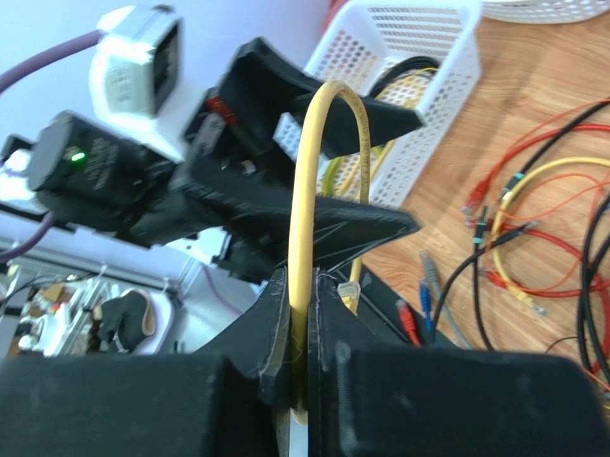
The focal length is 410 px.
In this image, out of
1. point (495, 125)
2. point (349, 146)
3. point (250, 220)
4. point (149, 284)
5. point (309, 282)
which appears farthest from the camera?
point (149, 284)

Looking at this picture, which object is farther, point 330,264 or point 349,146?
point 349,146

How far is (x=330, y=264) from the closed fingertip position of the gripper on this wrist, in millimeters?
91

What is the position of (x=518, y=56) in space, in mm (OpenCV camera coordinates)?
(264, -214, 506)

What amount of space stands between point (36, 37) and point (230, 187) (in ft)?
2.03

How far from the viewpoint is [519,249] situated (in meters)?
0.43

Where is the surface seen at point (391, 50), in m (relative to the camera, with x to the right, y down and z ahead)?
(0.139, -0.285, 0.654)

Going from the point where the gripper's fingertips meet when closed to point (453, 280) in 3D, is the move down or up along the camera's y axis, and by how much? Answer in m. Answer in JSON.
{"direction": "down", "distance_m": 0.041}

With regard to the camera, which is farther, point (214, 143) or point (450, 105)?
point (450, 105)

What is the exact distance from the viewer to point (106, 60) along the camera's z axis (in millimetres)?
191

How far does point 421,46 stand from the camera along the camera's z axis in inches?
23.14

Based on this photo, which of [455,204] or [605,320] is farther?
[455,204]

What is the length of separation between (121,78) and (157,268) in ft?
2.44

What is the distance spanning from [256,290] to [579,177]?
0.51 meters

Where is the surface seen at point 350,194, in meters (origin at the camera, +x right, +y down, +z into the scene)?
(0.070, -0.053, 0.635)

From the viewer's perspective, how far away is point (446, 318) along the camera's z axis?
46.9 centimetres

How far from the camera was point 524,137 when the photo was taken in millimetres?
469

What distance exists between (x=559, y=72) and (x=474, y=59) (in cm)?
9.4

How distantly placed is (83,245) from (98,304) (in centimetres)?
56.2

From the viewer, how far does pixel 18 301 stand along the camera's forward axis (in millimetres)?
719

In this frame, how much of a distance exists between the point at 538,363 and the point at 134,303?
3.517 ft

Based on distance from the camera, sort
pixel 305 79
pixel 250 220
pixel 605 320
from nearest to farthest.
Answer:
pixel 250 220 → pixel 305 79 → pixel 605 320

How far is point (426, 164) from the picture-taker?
1.819 ft

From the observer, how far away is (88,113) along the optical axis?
693 mm

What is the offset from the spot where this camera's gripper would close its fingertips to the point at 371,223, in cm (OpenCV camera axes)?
(3.7, -1.9, 6.5)

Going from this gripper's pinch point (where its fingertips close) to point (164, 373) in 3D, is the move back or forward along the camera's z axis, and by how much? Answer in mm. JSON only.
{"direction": "back", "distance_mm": 117}

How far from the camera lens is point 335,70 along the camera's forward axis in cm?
65.6
